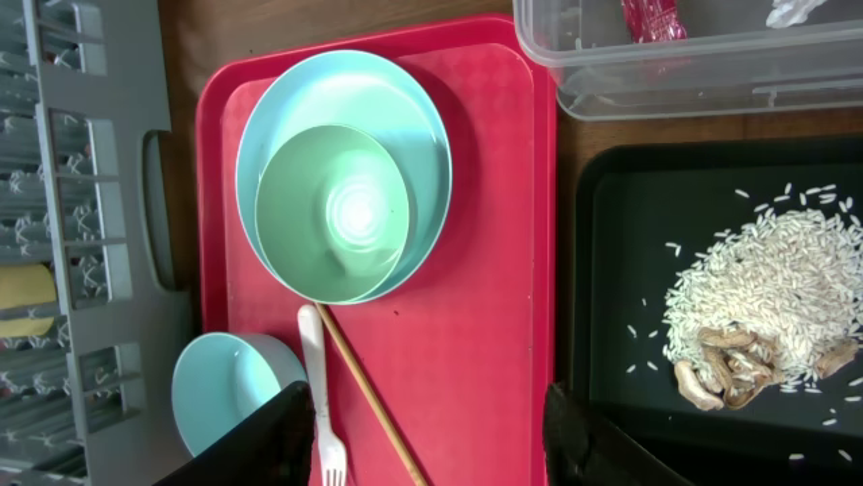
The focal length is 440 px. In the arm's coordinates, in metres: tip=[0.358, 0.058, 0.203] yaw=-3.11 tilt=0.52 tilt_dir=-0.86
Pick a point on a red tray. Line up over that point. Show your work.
Red tray: pixel (499, 272)
Where the gripper would land: (534, 284)
Offset right in the image ≈ -0.024 m
Offset up in the image ≈ 0.008 m
Image right, in the arm's axes = (cos(yaw), sin(yaw)) = (cos(-3.11), sin(-3.11)) = (-1.000, -0.032)
Image up, in the arm's axes = (-sin(yaw), cos(yaw)) = (0.032, -1.000)
Move = offset right * image right + offset up * image up = -0.024 * (-1.000, -0.032) + 0.008 * (0.032, -1.000) = (0.024, -0.007) m
New position = tip + move = (0.358, 0.058) + (0.024, -0.007) = (0.382, 0.051) m
Length of the move = sqrt(0.024^2 + (-0.007)^2) = 0.025 m
Already lined up (within 0.02 m)? 0.025 >= 0.02, so no
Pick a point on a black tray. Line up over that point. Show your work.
Black tray: pixel (620, 272)
Where the gripper would land: (534, 284)
Offset right in the image ≈ 0.053 m
Offset up in the image ≈ 0.010 m
Image right, in the arm's axes = (cos(yaw), sin(yaw)) = (cos(-3.11), sin(-3.11)) = (-1.000, -0.032)
Image up, in the arm's axes = (-sin(yaw), cos(yaw)) = (0.032, -1.000)
Move = offset right * image right + offset up * image up = 0.053 * (-1.000, -0.032) + 0.010 * (0.032, -1.000) = (-0.053, -0.012) m
New position = tip + move = (0.358, 0.058) + (-0.053, -0.012) = (0.305, 0.046) m
Length of the move = sqrt((-0.053)^2 + (-0.012)^2) = 0.054 m
Already lined up (within 0.02 m)? 0.054 >= 0.02, so no
